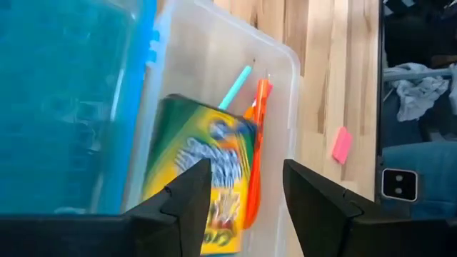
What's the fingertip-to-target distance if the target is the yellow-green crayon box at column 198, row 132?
5.3 cm.
